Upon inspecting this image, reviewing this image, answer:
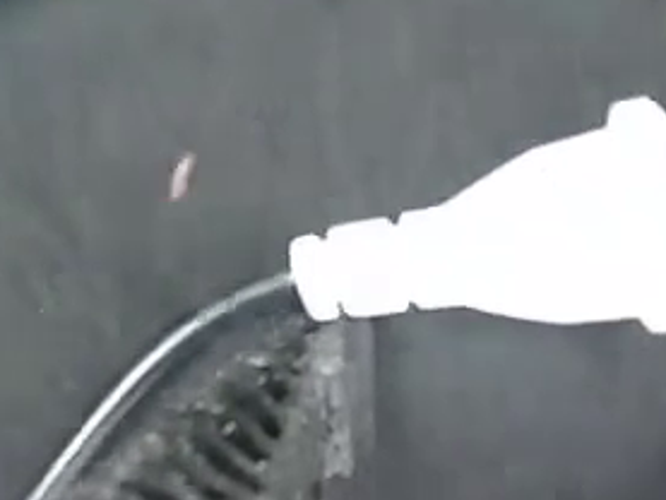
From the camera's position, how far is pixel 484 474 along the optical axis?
5.39 inches

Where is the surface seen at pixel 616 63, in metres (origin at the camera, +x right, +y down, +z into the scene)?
(0.032, -0.021, 0.122)

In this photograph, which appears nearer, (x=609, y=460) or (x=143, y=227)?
(x=143, y=227)

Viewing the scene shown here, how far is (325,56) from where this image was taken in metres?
0.116

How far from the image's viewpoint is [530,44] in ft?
0.391

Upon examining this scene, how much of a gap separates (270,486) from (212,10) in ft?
0.155

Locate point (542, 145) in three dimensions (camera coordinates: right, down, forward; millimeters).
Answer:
(24, -12, 124)

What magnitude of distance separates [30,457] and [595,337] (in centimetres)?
6.7

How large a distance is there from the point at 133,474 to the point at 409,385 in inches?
1.59

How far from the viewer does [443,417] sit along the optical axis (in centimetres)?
13.3

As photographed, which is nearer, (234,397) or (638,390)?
(234,397)

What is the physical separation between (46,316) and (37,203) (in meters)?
0.013

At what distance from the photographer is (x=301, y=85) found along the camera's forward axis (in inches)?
4.58

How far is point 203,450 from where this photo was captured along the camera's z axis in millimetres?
104

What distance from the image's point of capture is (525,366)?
0.133 m

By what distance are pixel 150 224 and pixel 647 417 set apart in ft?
0.221

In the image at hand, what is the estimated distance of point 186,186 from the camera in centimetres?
11.8

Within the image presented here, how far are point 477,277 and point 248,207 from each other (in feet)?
0.088

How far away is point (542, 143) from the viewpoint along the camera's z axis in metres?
0.123

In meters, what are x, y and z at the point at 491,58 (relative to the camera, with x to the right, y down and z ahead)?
(0.017, -0.021, 0.119)
